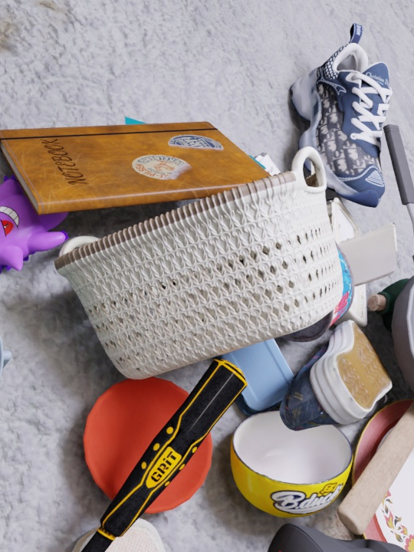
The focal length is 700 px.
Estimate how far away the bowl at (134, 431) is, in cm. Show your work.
Opposite edges: (149, 377), (149, 513)
True size across the line of sight ≈ 12.3 cm
Apparent size = 513 − 377 = 136 px
Depth = focal length × true size / apparent size = 700 × 12.3 / 136 = 63.3 cm
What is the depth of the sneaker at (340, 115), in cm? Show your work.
Opposite edges: (356, 23), (343, 198)
True size across the line of sight ≈ 22.5 cm
Apparent size = √((356 − 343)² + (198 − 23)²) = 175 px
Depth = focal length × true size / apparent size = 700 × 22.5 / 175 = 90.0 cm
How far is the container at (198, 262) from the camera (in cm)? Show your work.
Opposite edges: (56, 271), (324, 164)
True size across the line of sight ≈ 26.0 cm
Apparent size = √((324 − 56)² + (271 − 164)²) = 289 px
Depth = focal length × true size / apparent size = 700 × 26.0 / 289 = 63.0 cm
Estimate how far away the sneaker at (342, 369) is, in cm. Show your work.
Opposite edges: (366, 337), (288, 428)
True size across the line of sight ≈ 12.6 cm
Apparent size = √((366 − 288)² + (428 − 337)²) = 120 px
Depth = focal length × true size / apparent size = 700 × 12.6 / 120 = 73.5 cm
